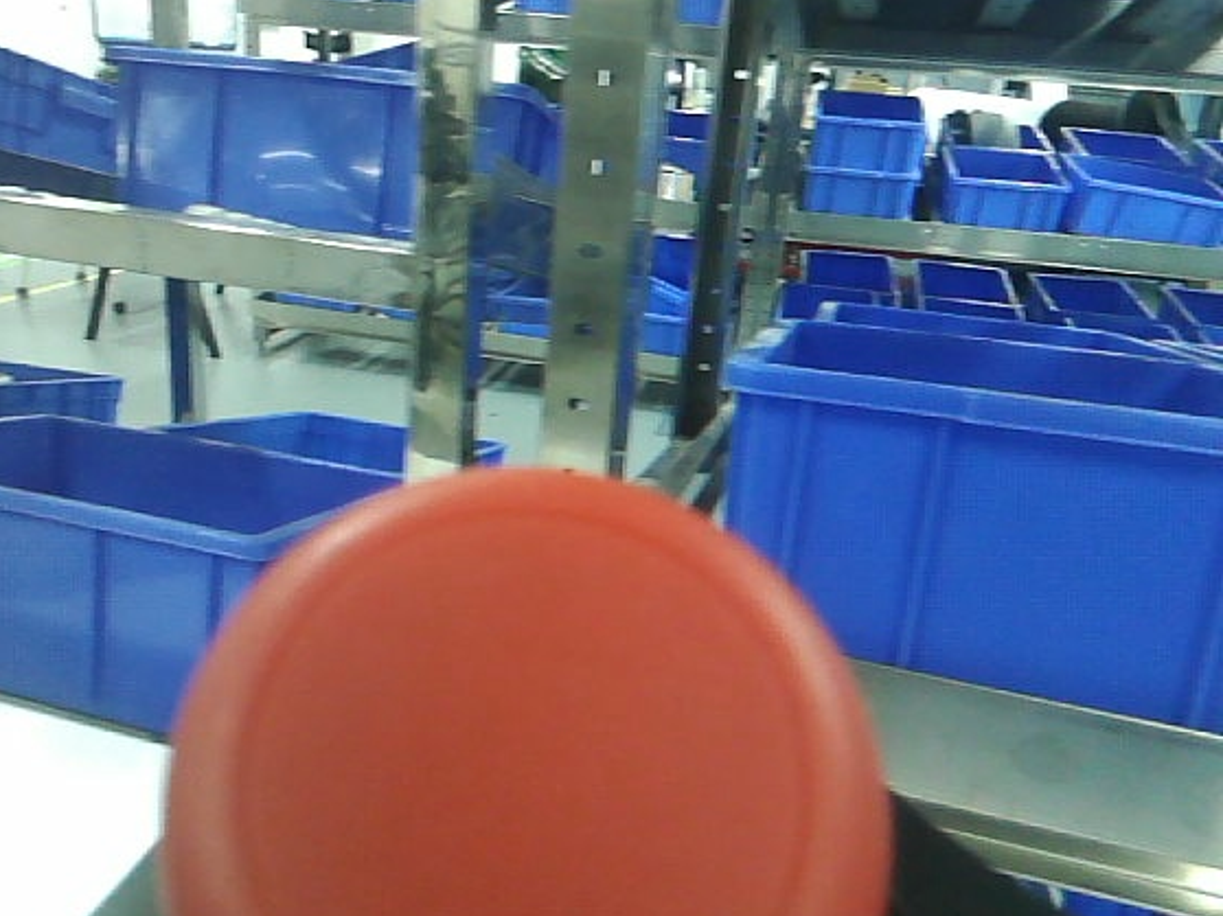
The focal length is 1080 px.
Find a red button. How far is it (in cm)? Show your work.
Pixel: (535, 761)
Edges: (172, 758), (877, 758)
Size in pixels = 877 - 172 = 705 px
Physical size ≈ 4.8 cm
Distance from the camera = focal length · physical size / size in pixels = 1080 · 4.8 / 705 = 7.4 cm
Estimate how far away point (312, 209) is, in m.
1.120
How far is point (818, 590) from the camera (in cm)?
57.8
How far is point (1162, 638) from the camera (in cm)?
53.2
